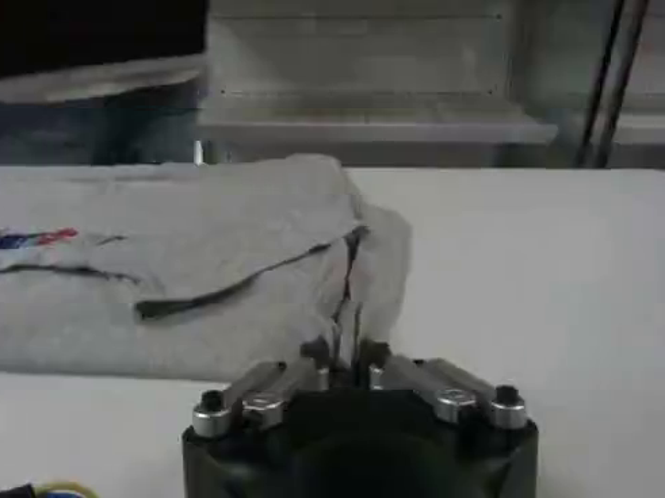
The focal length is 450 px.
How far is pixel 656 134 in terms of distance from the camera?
986 millimetres

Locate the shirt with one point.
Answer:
(138,278)

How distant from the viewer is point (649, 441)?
18.2 centimetres

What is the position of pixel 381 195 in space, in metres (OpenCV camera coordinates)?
(0.048, -0.052, 0.442)

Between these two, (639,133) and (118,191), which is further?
(639,133)

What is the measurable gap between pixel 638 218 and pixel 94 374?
1.427ft

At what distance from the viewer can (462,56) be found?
127.7cm

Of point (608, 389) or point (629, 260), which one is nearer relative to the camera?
point (608, 389)

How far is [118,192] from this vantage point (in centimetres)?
44.2

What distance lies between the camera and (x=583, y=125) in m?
0.919

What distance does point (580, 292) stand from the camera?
11.17 inches

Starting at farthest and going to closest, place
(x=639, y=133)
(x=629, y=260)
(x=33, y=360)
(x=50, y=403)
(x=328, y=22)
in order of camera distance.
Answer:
(x=328, y=22)
(x=639, y=133)
(x=629, y=260)
(x=33, y=360)
(x=50, y=403)

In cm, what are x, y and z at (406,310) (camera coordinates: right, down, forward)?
(4.5, 3.7, 26.8)

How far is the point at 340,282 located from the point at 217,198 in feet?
0.614

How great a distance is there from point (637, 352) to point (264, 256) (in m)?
0.224

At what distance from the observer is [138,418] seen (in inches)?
7.58

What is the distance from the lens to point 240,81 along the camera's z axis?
134.9 cm

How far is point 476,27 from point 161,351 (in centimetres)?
130.5
